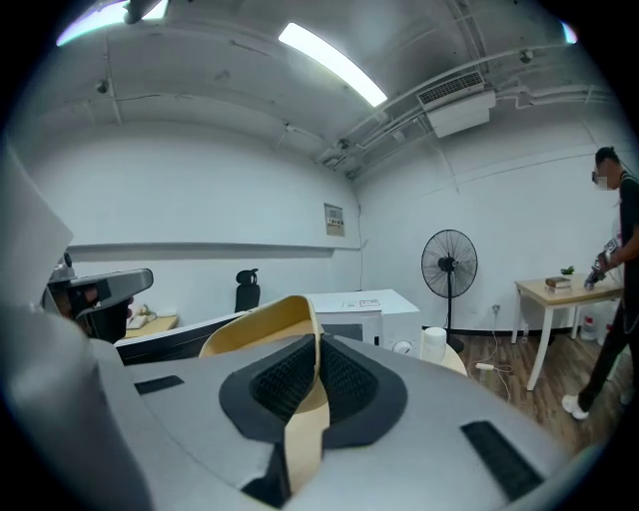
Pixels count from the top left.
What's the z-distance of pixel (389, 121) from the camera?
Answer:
Pixel (389, 121) sits about 174.6 cm away.
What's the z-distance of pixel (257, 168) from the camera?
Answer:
Pixel (257, 168) sits about 181.7 cm away.
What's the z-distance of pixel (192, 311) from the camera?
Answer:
Pixel (192, 311) sits about 132.4 cm away.
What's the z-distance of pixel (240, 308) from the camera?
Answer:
Pixel (240, 308) sits about 155.7 cm away.
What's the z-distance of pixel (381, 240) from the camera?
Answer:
Pixel (381, 240) sits about 274.7 cm away.
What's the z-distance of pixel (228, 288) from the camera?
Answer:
Pixel (228, 288) sits about 162.1 cm away.
